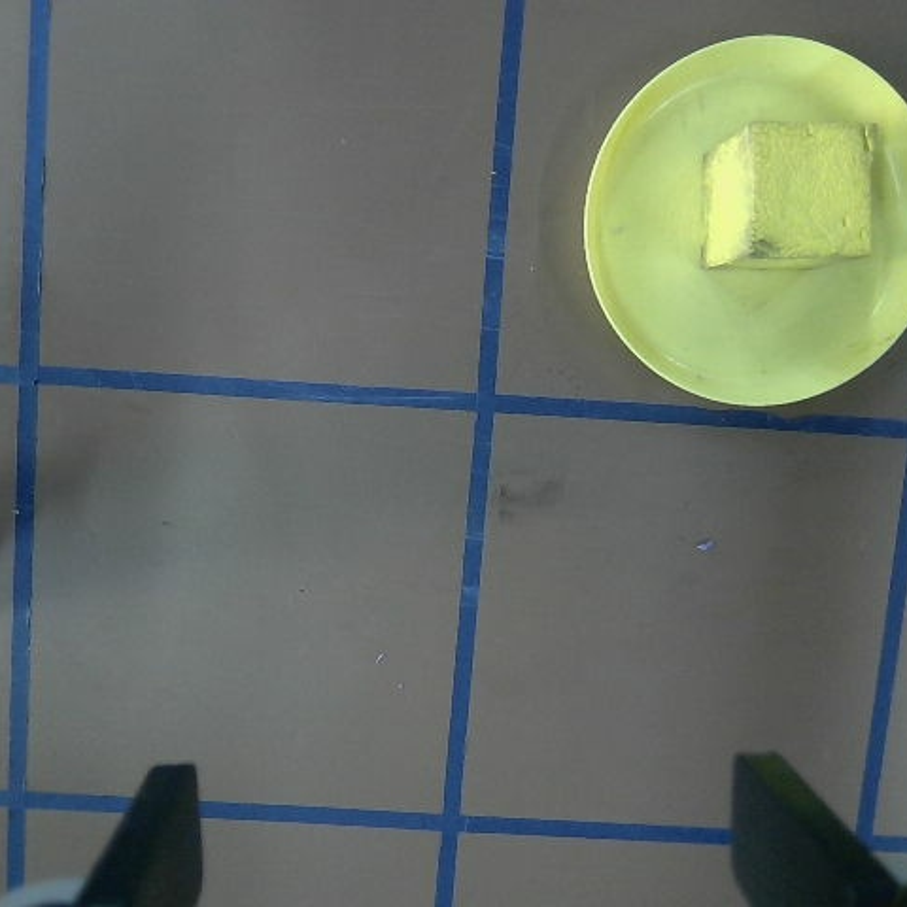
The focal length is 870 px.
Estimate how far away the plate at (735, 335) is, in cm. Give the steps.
Physical size: about 18.6 cm
Opposite edges: (763, 36), (763, 405)
Size in the image = 405 - 36 = 369 px
Distance = focal length * physical size / size in the image = 870 * 18.6 / 369 = 43.9 cm
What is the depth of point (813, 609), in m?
0.488
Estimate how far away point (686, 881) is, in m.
0.506
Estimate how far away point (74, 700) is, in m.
0.488
